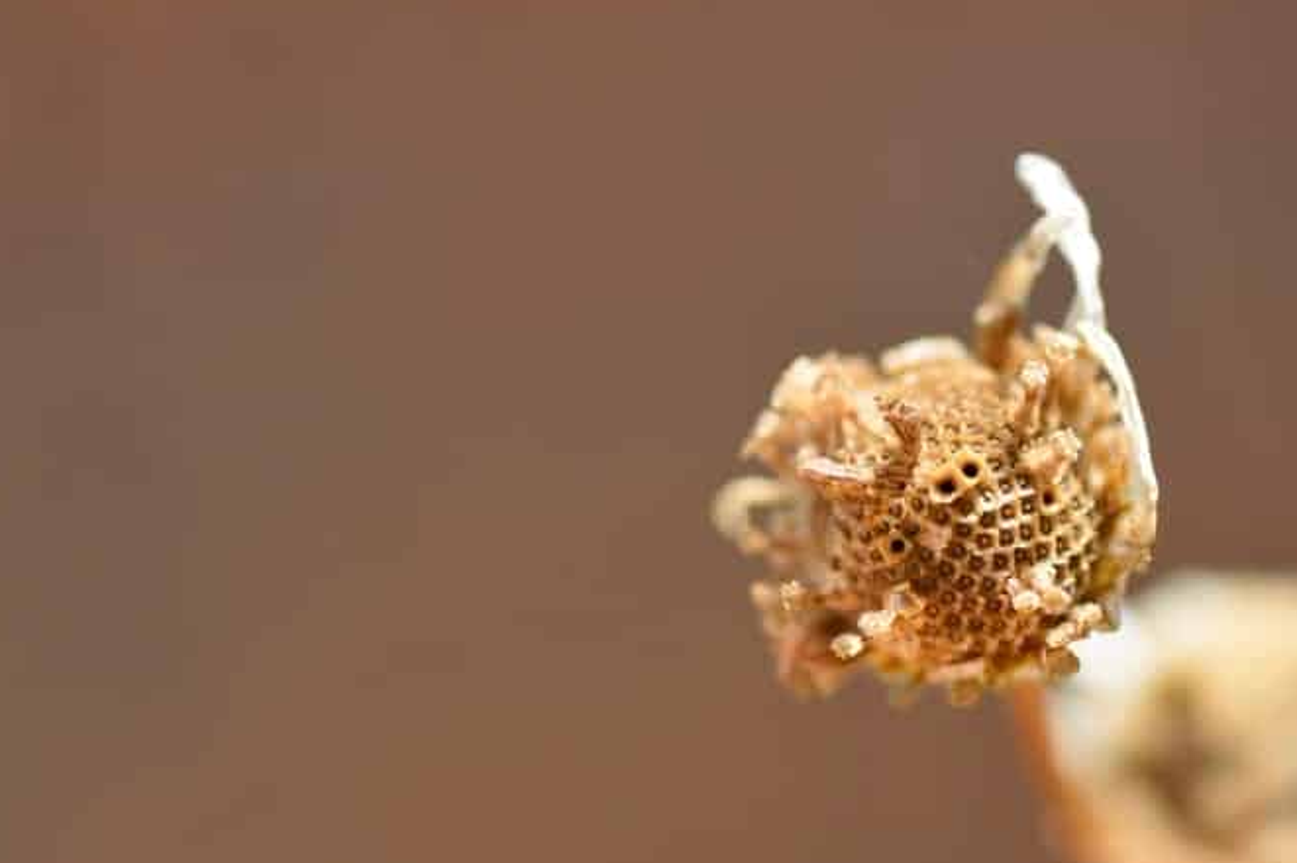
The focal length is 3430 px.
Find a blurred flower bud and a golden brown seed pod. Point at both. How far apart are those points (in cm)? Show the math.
Blurred flower bud: pixel (1248, 748), depth ≈ 12.7 cm
Golden brown seed pod: pixel (952, 489), depth ≈ 9.0 cm
Gap in the image plane ≈ 1.8 cm
Depth gap = 12.7 - 9.0 = 3.7 cm
Total distance = √(gap in the image plane² + depth gap²) = √(1.8² + 3.7²) = 4.1 cm
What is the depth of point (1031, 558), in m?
0.090
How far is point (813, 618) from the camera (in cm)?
9.3
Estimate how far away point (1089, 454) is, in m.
0.092
